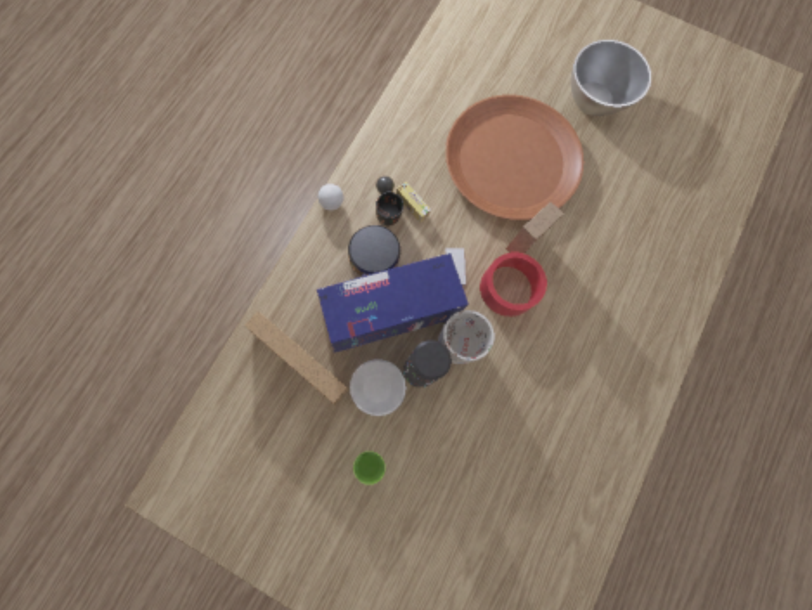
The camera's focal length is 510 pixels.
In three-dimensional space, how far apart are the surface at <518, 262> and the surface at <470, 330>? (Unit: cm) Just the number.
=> 13.4
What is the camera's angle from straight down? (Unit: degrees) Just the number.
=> 15
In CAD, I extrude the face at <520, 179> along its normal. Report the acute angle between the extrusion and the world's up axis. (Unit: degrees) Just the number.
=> 0
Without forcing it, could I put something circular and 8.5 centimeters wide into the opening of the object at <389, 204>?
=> No.
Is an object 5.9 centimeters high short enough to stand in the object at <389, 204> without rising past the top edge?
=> No.
